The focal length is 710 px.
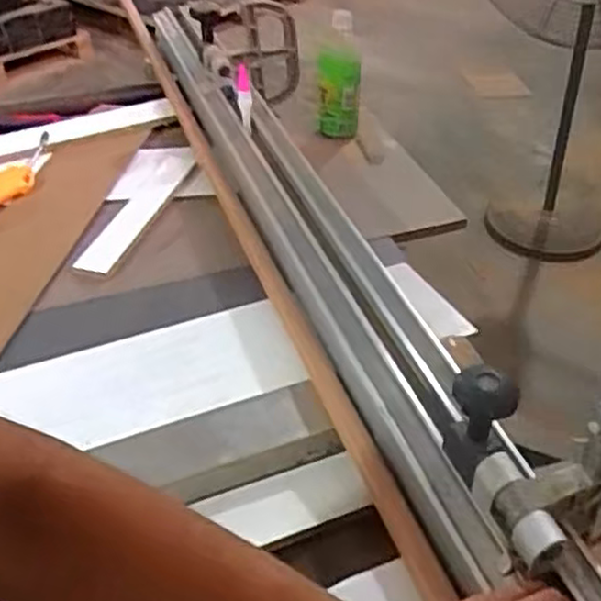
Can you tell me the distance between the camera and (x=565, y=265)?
6.874ft

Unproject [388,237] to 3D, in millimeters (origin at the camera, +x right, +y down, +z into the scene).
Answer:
(119, -86, 951)

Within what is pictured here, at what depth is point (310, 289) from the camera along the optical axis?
78.9cm

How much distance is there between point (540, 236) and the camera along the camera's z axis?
2.171 meters

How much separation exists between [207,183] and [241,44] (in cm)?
25.2

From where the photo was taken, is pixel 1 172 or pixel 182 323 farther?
pixel 1 172

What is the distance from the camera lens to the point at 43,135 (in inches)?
43.75

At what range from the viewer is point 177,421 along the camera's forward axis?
28.35 inches

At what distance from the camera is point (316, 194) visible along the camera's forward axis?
2.848 feet

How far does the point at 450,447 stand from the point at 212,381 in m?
0.284

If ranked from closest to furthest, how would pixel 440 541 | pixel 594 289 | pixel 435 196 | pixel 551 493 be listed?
pixel 551 493
pixel 440 541
pixel 435 196
pixel 594 289

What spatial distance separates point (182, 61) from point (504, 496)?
94.6cm

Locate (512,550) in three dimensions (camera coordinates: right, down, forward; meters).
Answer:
(0.151, 0.176, 0.508)

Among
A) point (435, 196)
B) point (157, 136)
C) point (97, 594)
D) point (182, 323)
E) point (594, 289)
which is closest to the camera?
point (97, 594)

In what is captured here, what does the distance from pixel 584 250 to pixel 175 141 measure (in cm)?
144.3

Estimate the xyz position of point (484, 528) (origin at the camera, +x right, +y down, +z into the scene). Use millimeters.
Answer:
(138, 169, 535)

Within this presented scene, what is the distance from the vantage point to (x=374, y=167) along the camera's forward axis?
111.0 cm

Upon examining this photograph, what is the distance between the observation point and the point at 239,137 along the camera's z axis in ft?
3.264

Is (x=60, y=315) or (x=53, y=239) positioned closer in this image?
(x=60, y=315)

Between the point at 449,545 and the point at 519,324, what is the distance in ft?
4.954

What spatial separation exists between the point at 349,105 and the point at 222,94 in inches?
7.97

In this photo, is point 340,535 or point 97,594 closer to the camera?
point 97,594

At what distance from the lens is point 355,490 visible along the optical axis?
661mm
